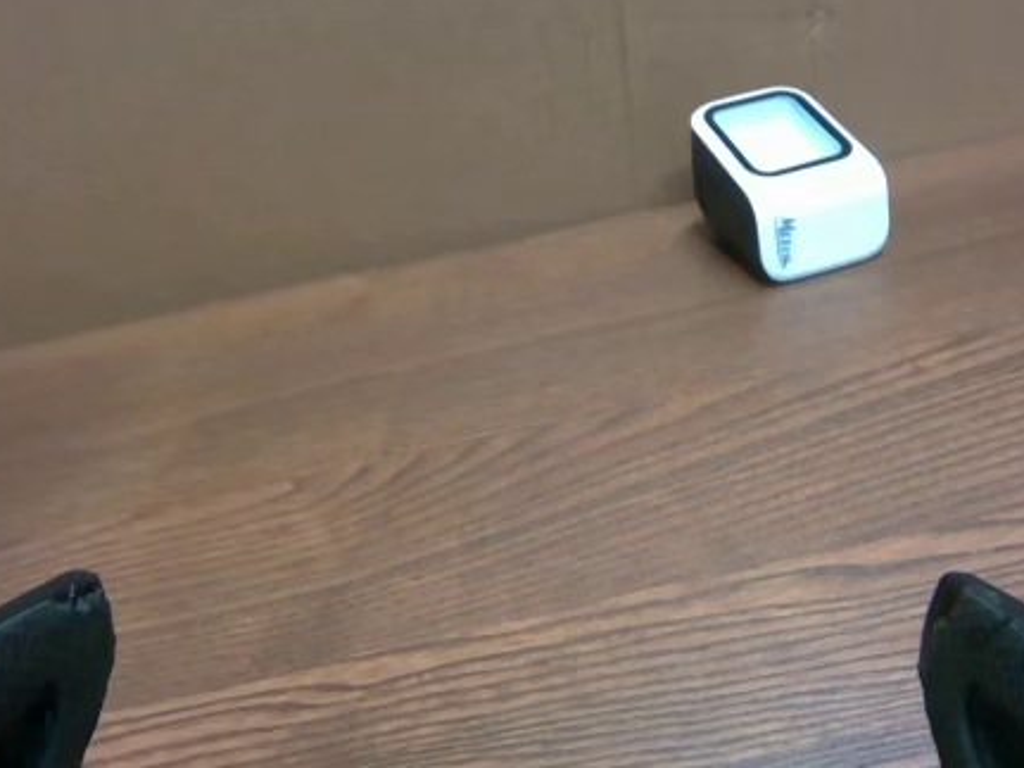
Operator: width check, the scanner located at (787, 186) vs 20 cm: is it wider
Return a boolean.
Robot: false
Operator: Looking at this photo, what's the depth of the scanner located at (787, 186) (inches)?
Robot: 18.2 in
